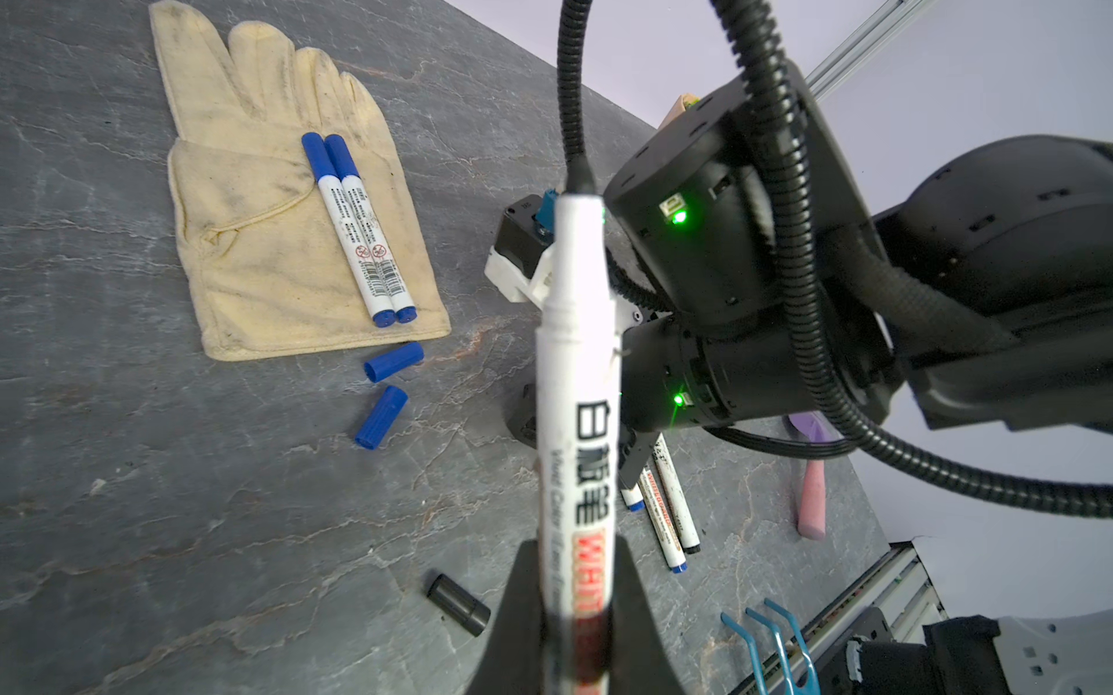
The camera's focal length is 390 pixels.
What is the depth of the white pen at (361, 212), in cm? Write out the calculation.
True size ≈ 13.9 cm
Endpoints: (329, 135), (408, 322)
Apparent size = √((408 − 329)² + (322 − 135)²) = 203 px
Distance = focal length × true size ÷ apparent size = 390 × 13.9 ÷ 203 = 26.7 cm
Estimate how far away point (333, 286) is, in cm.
24.7
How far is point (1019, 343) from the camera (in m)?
0.107
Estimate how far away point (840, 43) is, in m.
0.689
